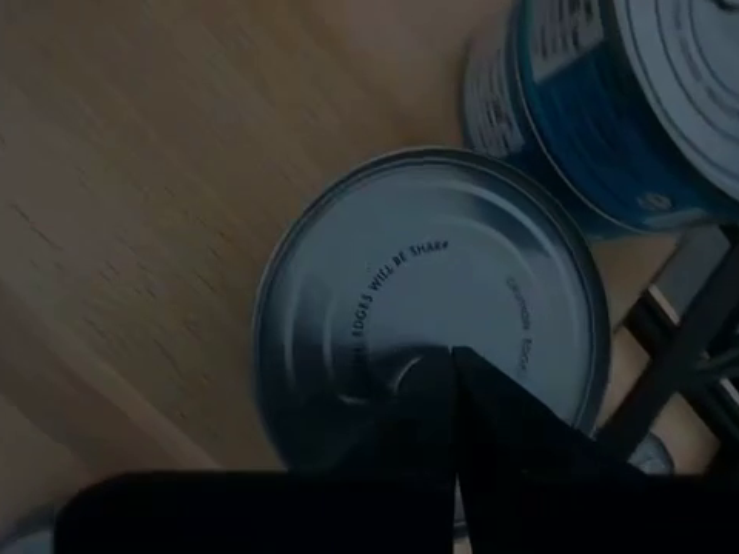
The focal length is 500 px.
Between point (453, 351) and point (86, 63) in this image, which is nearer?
point (453, 351)

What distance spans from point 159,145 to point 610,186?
0.746 feet

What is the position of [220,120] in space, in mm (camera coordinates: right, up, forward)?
(-78, 83, 271)

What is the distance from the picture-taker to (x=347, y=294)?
0.111 metres

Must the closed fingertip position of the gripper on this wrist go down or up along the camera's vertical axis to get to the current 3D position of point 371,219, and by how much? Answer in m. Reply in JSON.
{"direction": "up", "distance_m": 0.032}

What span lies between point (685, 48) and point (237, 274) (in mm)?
224

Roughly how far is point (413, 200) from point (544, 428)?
6.1cm

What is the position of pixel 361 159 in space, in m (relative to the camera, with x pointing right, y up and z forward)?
(-0.002, 0.033, 0.139)

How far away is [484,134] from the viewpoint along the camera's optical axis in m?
0.135

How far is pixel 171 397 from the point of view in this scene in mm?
257

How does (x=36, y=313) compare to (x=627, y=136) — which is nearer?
(x=627, y=136)

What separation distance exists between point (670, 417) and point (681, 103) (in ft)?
1.059

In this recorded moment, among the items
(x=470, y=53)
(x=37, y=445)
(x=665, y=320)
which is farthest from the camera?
(x=665, y=320)

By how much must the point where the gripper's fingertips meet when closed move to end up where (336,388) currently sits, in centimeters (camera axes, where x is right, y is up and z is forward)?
(-2.5, -0.5, 0.3)

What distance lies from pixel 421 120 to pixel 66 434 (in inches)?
8.70

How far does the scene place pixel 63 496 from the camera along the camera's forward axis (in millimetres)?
241

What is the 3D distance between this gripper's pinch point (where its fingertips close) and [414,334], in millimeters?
11

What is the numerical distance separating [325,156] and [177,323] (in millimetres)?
160

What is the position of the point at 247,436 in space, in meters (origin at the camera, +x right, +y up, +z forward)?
(-0.064, -0.084, 0.265)

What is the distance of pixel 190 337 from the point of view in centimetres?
26.0

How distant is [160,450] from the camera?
254 mm

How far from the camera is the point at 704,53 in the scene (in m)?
0.093

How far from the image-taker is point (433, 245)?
0.113 metres

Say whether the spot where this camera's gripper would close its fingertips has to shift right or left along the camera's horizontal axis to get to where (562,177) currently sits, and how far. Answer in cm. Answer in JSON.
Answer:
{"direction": "right", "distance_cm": 2.9}

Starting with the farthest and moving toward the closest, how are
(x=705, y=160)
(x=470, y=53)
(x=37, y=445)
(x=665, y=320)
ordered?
(x=665, y=320) > (x=37, y=445) > (x=470, y=53) > (x=705, y=160)

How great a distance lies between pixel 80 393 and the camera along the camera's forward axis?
0.807 ft
